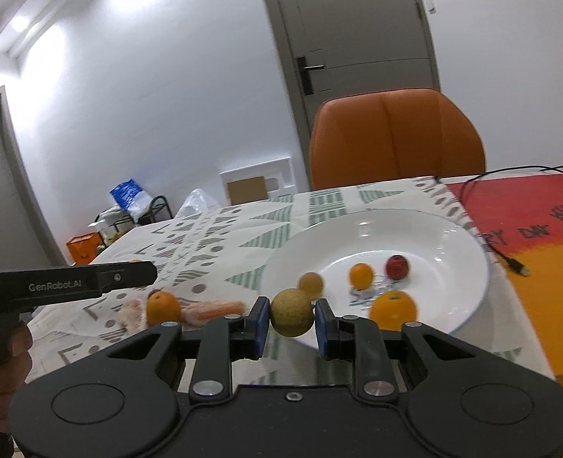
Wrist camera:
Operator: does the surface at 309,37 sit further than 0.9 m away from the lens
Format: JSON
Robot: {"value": true}
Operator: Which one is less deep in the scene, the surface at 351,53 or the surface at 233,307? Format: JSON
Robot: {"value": "surface at 233,307"}
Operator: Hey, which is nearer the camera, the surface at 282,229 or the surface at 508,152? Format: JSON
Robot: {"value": "surface at 282,229"}
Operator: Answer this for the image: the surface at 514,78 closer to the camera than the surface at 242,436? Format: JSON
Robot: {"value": false}
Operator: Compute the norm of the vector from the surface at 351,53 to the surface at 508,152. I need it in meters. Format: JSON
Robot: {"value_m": 1.000}
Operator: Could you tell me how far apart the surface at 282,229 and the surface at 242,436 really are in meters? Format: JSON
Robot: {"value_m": 0.388}
